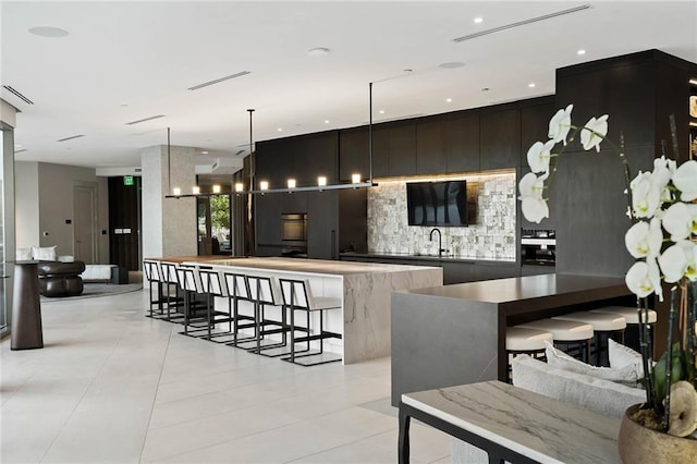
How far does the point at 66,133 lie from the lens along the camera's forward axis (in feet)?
34.9

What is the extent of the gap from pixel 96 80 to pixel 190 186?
6325 mm

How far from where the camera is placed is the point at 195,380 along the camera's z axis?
5.69 meters

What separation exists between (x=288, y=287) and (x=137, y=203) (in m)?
13.3

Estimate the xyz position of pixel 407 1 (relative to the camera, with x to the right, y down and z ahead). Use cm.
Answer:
(42, -164, 437)

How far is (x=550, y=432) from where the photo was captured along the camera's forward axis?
1.86 m

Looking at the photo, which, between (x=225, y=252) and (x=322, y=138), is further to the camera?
(x=225, y=252)

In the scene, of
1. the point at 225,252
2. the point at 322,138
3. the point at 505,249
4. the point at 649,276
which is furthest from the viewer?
the point at 225,252

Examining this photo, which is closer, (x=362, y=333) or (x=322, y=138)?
(x=362, y=333)

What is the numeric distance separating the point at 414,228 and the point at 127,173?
10778mm

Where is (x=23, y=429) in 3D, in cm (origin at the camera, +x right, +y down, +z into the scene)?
(-232, 141, 438)

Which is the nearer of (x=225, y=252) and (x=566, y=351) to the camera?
(x=566, y=351)

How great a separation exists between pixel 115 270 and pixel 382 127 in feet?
25.9

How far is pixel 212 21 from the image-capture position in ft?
15.5

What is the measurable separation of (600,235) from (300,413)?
3462 mm

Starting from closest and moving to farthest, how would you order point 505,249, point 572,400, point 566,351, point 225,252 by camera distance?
1. point 572,400
2. point 566,351
3. point 505,249
4. point 225,252

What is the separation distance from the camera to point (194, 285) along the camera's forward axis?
8125 mm

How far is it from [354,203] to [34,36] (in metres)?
6.47

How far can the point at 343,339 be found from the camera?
6418mm

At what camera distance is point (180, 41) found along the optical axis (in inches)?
207

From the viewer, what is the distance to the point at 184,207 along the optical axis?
12695mm

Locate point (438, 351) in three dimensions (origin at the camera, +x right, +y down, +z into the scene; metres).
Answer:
(0.64, 0.85, 4.36)

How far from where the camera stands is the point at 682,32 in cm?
515
